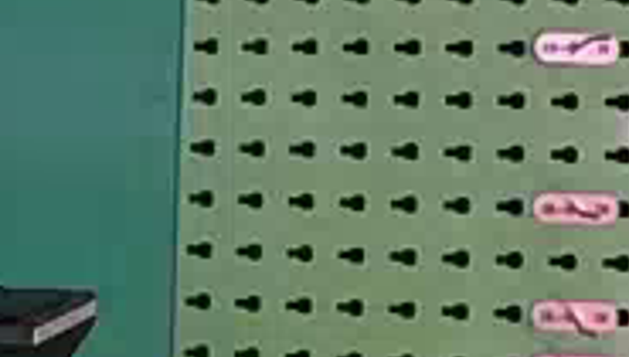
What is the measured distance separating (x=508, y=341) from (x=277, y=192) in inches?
10.05

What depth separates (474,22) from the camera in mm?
668

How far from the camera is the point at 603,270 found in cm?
64.8

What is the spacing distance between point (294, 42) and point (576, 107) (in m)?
0.276

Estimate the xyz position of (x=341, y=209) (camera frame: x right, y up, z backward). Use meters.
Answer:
(0.028, -0.028, -0.698)

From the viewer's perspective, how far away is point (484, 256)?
0.671 metres

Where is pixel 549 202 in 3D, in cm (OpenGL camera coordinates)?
(21.6, -2.2, -65.7)

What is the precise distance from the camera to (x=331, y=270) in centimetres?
70.1

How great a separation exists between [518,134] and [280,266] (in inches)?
10.05

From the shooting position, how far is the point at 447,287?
67.9 centimetres

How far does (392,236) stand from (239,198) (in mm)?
151

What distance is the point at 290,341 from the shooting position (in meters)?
0.711

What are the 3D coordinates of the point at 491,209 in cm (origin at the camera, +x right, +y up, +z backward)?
(16.4, -2.8, -66.8)

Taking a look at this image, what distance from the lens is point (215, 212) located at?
0.722 metres

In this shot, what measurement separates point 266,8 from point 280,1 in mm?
15

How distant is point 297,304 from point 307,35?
257mm

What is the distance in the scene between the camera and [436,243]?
680mm

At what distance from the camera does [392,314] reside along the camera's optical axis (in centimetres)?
69.0
